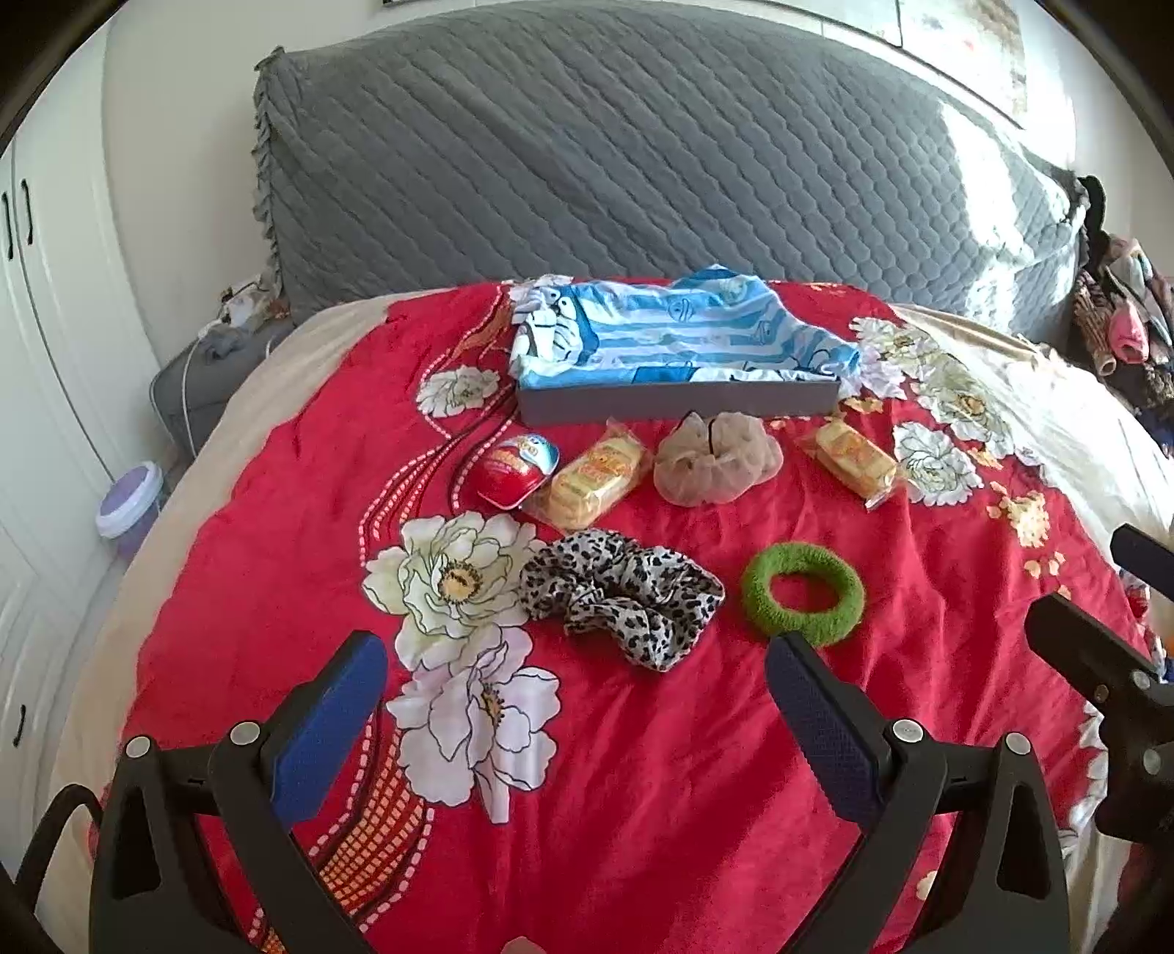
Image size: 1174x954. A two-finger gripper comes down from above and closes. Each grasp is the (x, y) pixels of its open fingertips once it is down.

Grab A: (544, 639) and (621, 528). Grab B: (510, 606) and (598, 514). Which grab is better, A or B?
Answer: A

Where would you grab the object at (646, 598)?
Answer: [[576, 656], [651, 539]]

